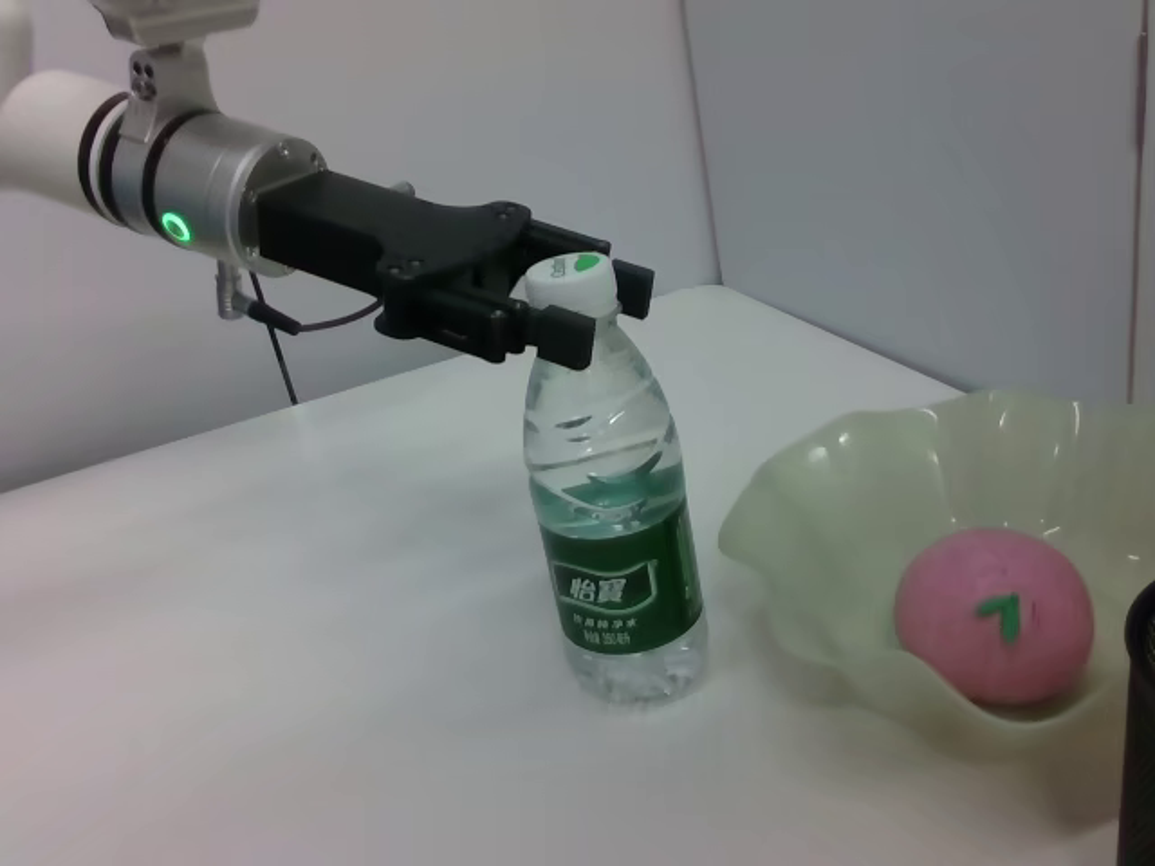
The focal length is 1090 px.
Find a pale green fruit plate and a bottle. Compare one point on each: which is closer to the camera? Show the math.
Pale green fruit plate: at (840, 509), depth ≈ 49.1 cm
Bottle: at (603, 455), depth ≈ 39.5 cm
Comparison: 39.5 < 49.1
Closer: bottle
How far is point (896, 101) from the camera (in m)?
0.624
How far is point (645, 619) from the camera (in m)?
0.417
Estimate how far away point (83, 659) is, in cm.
54.1
